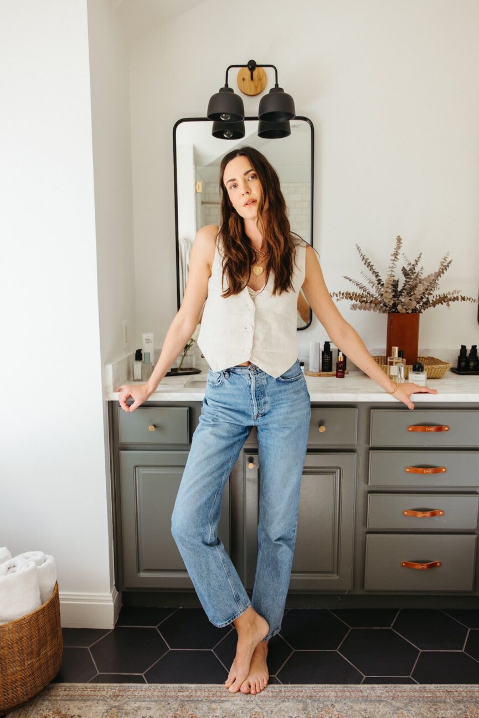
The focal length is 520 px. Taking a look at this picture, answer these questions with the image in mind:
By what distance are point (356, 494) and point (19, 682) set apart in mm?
1371

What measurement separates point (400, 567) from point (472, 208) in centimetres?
173

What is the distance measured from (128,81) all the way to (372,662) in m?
2.73

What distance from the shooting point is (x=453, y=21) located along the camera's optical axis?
246 cm

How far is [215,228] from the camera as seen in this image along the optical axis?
5.98ft

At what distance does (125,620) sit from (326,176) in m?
2.22

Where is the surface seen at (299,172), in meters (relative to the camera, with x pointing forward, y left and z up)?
(2.54, -0.29, 0.91)

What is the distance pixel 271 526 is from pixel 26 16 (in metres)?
2.02

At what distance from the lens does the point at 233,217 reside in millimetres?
1773

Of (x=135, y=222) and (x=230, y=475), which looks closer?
(x=230, y=475)

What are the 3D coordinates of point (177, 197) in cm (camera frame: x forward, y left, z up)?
(258, 31, 80)

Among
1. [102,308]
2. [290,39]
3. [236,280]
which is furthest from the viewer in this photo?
[290,39]

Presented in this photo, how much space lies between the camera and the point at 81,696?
5.72 feet

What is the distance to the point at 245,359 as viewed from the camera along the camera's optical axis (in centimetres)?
173

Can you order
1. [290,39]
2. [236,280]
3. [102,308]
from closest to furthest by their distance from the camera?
[236,280] → [102,308] → [290,39]

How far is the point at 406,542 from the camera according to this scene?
2.16m

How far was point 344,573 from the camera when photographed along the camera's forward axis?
2176 millimetres

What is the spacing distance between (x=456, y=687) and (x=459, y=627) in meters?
0.39

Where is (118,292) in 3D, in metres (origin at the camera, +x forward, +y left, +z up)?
(2.32, 0.54, 0.30)

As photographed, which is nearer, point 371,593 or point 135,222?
point 371,593

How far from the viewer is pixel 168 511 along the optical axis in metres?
2.15

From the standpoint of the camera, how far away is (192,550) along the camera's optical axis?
173 cm

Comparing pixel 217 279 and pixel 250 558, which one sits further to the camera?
pixel 250 558
